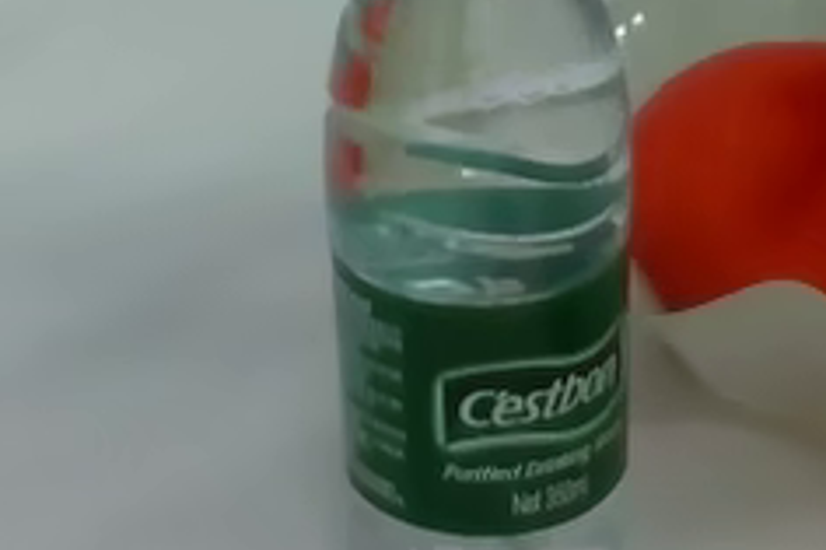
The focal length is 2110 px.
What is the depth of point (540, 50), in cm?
39.3
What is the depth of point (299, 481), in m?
0.51
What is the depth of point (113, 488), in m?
0.52
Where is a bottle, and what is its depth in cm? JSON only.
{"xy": [481, 113], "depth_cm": 39.4}
